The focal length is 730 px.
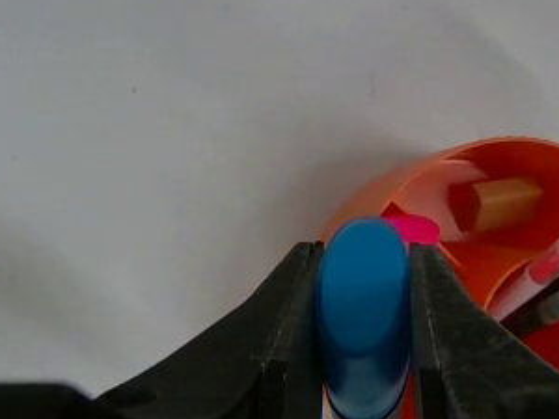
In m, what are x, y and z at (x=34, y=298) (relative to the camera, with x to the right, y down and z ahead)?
(-0.103, 0.038, 0.334)

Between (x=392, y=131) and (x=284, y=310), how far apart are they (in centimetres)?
26.8

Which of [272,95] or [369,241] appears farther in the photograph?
[272,95]

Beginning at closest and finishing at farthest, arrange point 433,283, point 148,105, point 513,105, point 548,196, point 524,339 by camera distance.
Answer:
point 433,283
point 524,339
point 548,196
point 148,105
point 513,105

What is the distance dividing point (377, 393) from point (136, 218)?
0.244 metres

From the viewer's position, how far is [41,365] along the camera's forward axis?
0.334 metres

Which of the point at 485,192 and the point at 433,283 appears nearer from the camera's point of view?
the point at 433,283

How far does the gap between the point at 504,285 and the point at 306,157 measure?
0.429 feet

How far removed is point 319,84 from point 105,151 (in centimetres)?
10.4

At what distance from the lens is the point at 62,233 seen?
1.103ft

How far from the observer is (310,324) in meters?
0.100

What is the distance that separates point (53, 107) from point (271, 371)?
277 mm

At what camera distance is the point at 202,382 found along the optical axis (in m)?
0.082

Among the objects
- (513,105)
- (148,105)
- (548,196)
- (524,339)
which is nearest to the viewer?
(524,339)

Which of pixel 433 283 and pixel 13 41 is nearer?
pixel 433 283

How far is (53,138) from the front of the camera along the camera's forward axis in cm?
33.6

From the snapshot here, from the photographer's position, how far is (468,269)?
0.267 metres

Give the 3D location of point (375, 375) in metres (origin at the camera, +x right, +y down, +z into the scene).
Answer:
(0.014, 0.025, 0.109)

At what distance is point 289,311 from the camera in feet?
0.346

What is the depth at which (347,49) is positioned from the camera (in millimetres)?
360

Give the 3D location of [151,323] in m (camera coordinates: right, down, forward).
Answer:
(-0.056, 0.051, 0.342)

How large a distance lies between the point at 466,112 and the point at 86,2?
190mm

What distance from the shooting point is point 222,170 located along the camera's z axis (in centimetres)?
34.8
